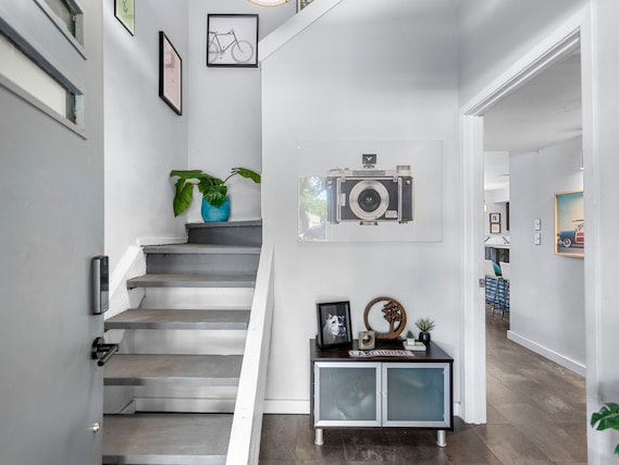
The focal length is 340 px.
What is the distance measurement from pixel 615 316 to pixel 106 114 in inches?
96.0

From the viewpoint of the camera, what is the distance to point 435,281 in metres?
2.33

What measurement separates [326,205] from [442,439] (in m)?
1.55

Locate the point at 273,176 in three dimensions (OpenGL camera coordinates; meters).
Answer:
(-0.24, 0.38, -2.31)

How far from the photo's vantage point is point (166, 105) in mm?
2710

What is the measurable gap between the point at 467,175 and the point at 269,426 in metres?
2.04

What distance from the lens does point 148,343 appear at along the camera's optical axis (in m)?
2.02

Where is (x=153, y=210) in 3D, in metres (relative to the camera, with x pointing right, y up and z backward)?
(-1.13, 0.16, -2.47)

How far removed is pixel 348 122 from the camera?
7.67 feet

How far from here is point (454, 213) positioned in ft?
7.65

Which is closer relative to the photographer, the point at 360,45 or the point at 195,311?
the point at 195,311

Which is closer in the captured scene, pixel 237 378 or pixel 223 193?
pixel 237 378

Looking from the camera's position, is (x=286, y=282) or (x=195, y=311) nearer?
(x=195, y=311)

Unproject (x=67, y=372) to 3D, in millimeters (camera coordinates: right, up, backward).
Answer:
(-591, -343, -827)

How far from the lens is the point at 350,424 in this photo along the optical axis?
197 cm

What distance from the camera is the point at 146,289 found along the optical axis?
2.12 meters

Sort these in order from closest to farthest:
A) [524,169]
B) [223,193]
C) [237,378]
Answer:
[237,378] → [223,193] → [524,169]

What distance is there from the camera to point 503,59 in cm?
184

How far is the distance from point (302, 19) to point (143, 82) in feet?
3.81

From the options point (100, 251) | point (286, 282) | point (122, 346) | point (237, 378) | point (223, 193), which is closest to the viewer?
point (100, 251)

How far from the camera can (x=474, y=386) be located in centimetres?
222

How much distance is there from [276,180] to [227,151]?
1182 millimetres

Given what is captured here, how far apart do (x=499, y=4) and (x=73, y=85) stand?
6.90 feet
